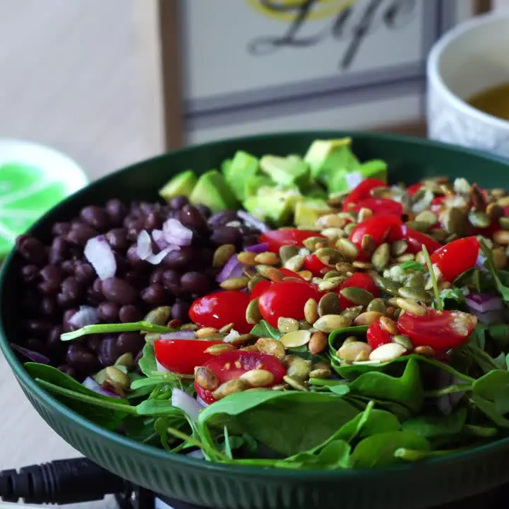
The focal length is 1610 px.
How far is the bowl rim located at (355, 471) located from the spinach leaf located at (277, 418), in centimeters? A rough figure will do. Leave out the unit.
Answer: 4
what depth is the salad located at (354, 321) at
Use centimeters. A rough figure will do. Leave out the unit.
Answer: 61
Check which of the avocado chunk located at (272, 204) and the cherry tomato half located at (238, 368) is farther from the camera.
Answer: avocado chunk
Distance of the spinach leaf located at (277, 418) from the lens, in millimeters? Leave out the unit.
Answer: 573
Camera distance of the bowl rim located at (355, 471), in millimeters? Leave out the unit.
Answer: 547
